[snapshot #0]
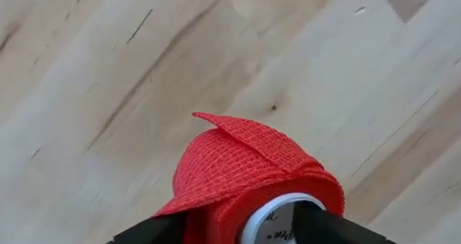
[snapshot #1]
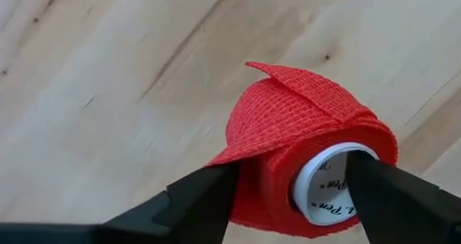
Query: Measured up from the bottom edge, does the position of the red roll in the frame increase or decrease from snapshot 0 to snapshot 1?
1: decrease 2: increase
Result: 2
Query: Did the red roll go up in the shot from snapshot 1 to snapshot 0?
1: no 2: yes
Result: 1
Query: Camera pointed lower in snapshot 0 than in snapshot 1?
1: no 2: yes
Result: 1
